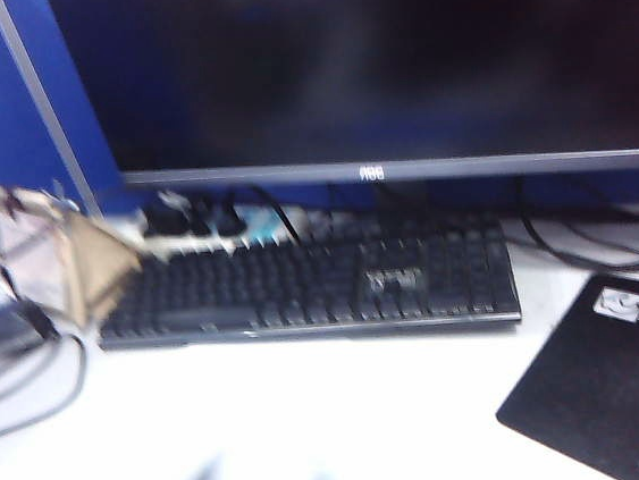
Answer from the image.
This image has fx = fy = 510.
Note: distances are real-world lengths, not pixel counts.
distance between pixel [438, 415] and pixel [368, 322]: 4 inches
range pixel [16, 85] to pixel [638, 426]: 30 inches
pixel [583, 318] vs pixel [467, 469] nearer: pixel [467, 469]
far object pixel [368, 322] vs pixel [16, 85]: pixel [16, 85]
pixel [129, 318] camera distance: 22 inches
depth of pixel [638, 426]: 15 inches
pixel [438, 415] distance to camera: 16 inches
